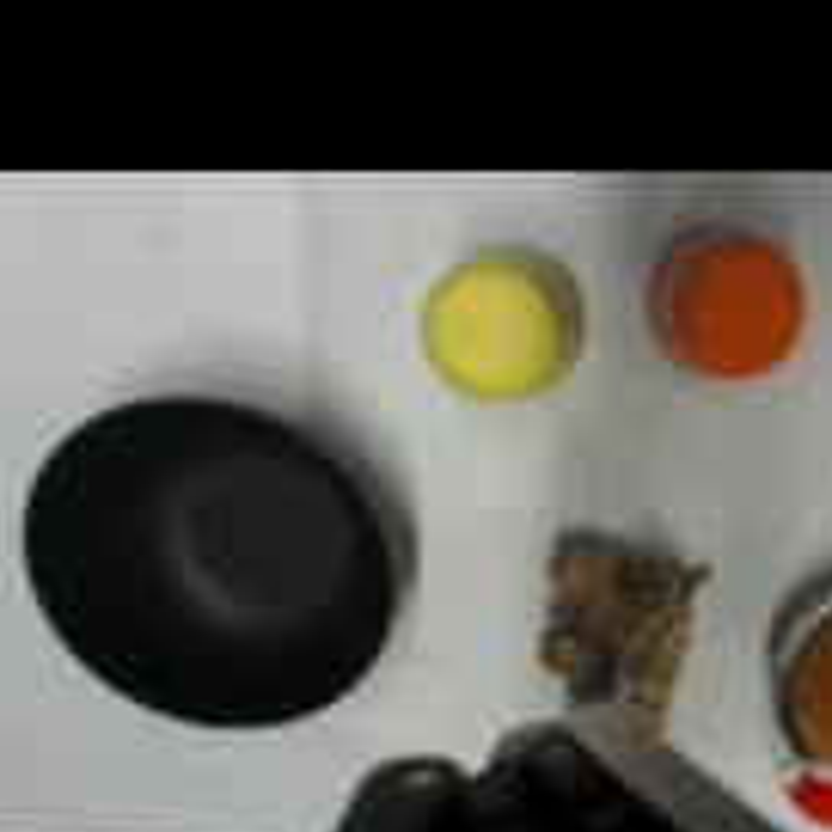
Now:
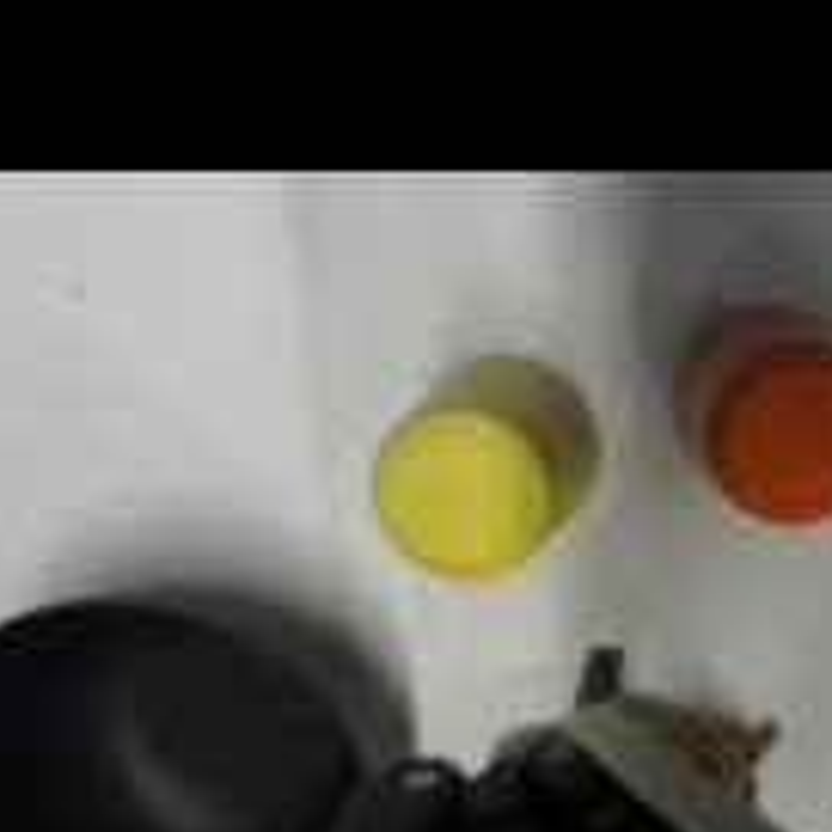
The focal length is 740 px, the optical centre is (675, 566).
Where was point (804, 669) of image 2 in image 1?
[734, 520]
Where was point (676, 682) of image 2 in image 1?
[632, 524]
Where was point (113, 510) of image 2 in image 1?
[183, 341]
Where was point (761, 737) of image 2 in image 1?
[698, 574]
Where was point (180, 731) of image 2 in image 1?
[222, 535]
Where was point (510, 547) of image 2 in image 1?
[524, 374]
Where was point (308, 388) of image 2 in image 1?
[357, 253]
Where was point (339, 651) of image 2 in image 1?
[362, 477]
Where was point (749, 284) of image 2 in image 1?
[713, 203]
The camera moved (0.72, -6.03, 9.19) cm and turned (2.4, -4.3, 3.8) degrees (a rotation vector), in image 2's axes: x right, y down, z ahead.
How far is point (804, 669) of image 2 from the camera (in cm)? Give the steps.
In image 1: (734, 520)
Lens distortion: small
With the camera's turn undone = (734, 520) rotated by (-2.4, 4.3, -3.8) degrees = (788, 545)
Disparity in y = 545 − 669 = -124 px
Pixels from centre = 545 − 566 = -21 px
Depth = (focal length × move down − pixels from centre × move ahead) ÷ disparity = (740 × (-6.03) − (-21) × 9.19) ÷ (-124) = (-4462.2 − (-192.99)) ÷ (-124) = -4269.21 ÷ (-124) = 34.4 cm
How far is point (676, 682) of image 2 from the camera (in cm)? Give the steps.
In image 1: (632, 524)
Lens distortion: small
With the camera's turn undone = (632, 524) rotated by (-2.4, 4.3, -3.8) degrees = (686, 556)
Disparity in y = 556 − 682 = -126 px
Pixels from centre = 556 − 566 = -10 px
Depth = (focal length × move down − pixels from centre × move ahead) ÷ disparity = (740 × (-6.03) − (-10) × 9.19) ÷ (-126) = (-4462.2 − (-91.9)) ÷ (-126) = -4370.3 ÷ (-126) = 34.7 cm
